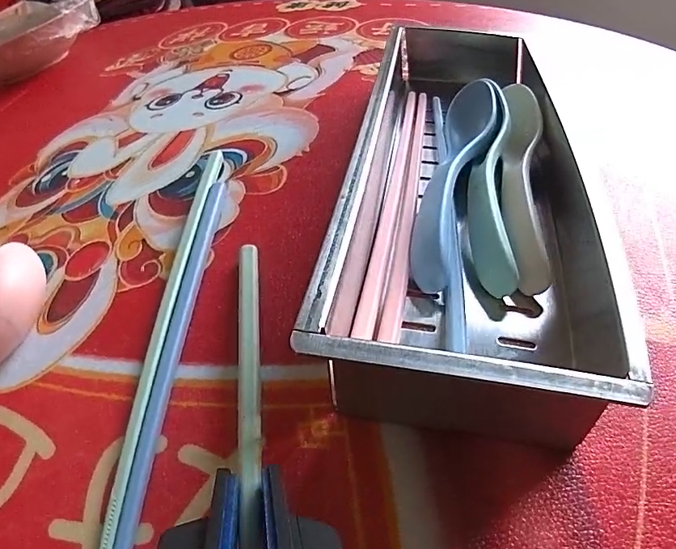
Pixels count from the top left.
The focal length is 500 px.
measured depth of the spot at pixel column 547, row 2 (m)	1.028
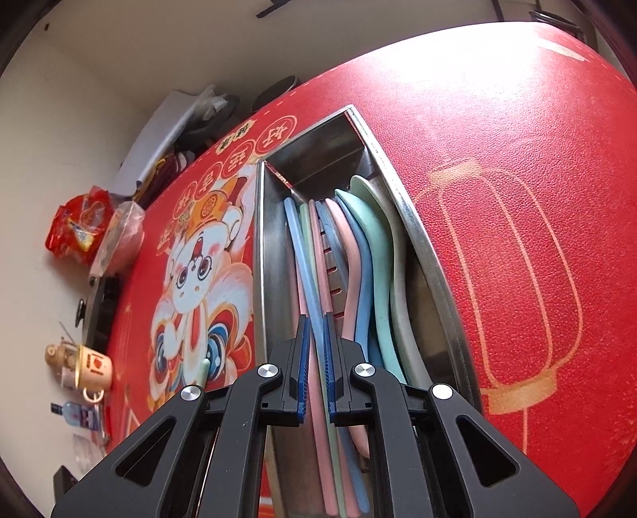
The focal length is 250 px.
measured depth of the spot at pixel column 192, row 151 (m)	0.813
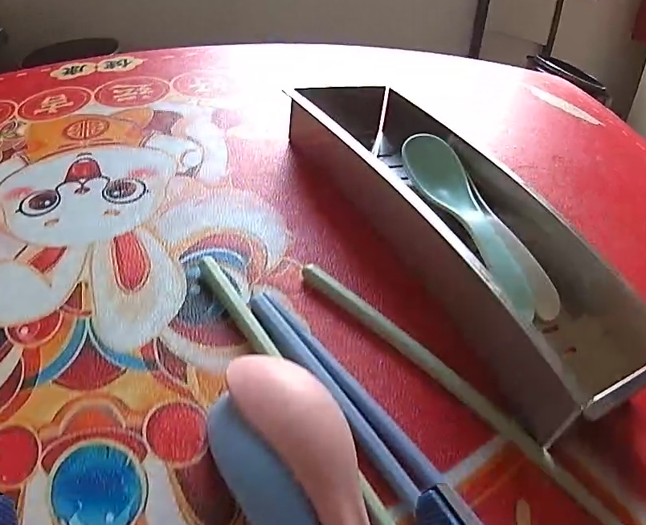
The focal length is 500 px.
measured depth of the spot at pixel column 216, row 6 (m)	1.134
